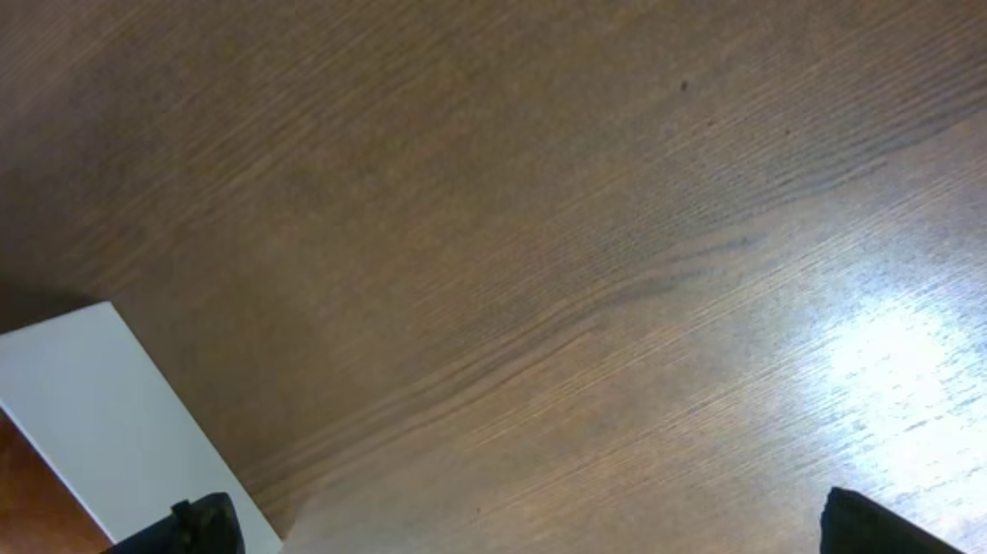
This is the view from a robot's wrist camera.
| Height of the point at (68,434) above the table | 0.079 metres |
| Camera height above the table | 0.321 metres |
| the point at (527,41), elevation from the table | 0.000 metres |
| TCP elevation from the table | 0.239 metres |
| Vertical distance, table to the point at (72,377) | 0.056 metres |
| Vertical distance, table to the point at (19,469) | 0.061 metres |
